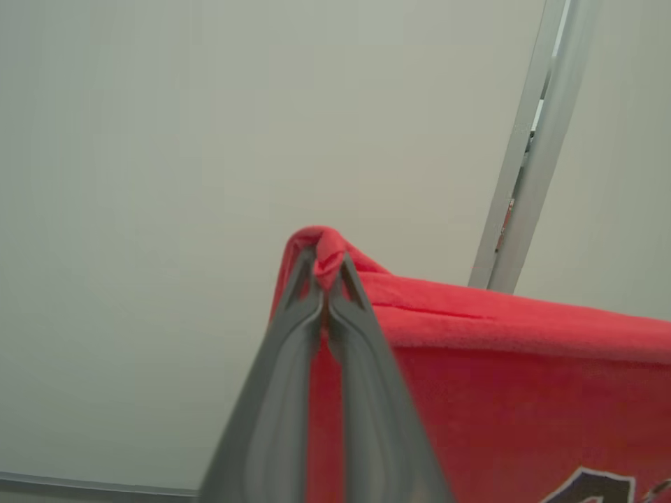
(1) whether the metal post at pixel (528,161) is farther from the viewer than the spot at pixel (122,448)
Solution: No.
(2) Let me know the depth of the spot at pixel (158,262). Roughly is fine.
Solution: 490 millimetres.
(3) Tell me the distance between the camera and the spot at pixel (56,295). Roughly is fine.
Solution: 493 millimetres.
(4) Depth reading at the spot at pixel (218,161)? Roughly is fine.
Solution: 450 millimetres.
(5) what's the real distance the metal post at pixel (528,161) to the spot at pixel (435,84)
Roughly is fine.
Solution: 166 millimetres.
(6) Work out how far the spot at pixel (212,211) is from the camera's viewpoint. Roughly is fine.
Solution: 473 millimetres.
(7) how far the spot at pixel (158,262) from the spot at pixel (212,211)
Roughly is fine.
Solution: 117 millimetres.
